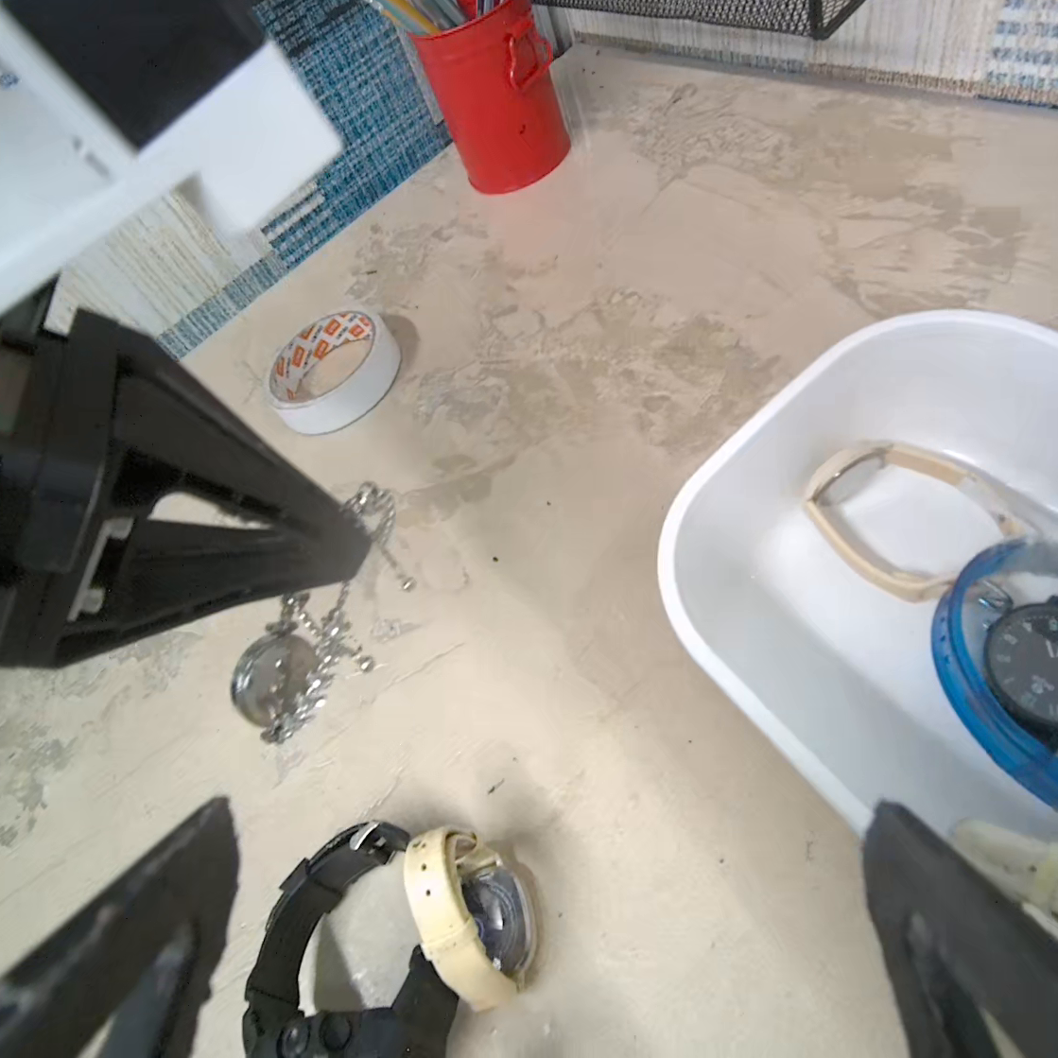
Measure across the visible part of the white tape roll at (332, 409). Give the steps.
Real size ≈ 8.8 cm
Edges: (277, 412), (389, 331)
Size in pixels = √((389 − 277)² + (412 − 331)²) = 138 px
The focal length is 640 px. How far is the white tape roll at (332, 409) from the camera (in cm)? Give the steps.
Depth = focal length × real size / size in pixels = 640 × 8.8 / 138 = 40.8 cm
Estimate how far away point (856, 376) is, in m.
0.25
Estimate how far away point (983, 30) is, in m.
0.41
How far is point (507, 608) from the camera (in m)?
0.31
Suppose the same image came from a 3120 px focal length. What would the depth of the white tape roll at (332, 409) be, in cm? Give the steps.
Depth = focal length × real size / size in pixels = 3120 × 8.8 / 138 = 199.0 cm
